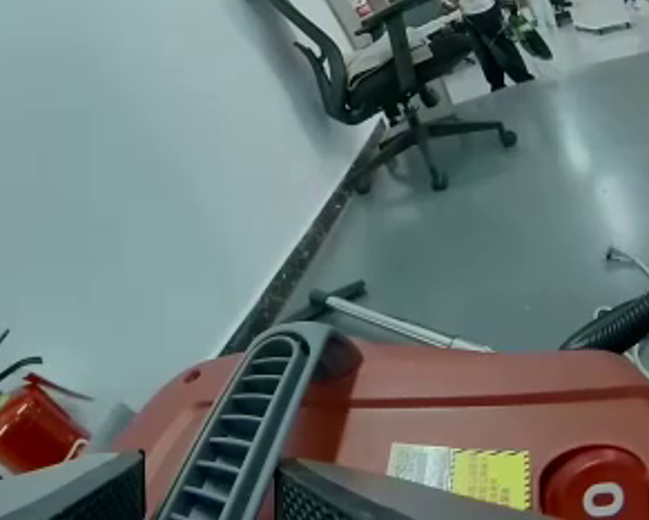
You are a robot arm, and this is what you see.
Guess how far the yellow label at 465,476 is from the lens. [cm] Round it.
Roughly 11 cm
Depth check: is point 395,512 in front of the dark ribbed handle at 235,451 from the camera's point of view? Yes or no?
Yes
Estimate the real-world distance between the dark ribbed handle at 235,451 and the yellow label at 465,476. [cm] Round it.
Roughly 8 cm
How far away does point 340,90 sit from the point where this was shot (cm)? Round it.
Roughly 121 cm
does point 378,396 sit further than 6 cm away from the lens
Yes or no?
Yes
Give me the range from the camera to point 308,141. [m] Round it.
Roughly 1.38 m
